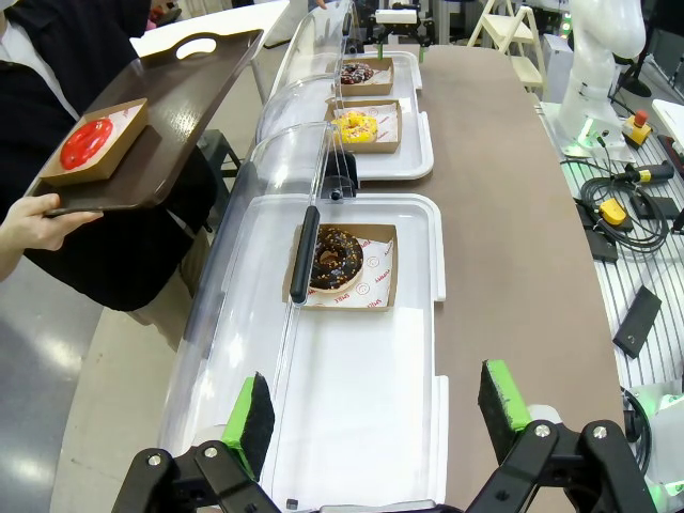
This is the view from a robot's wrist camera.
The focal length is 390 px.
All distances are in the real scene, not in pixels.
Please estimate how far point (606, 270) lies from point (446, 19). 83.4 inches
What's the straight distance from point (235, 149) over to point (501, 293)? Somewhere around 81.0 inches.
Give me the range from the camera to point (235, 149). I'd say 87.3 inches.
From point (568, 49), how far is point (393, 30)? Straight line: 68.0 inches.
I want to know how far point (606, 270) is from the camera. I'd estimate 25.4 inches.
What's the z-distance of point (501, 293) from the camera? Somewhere near 19.4 inches.
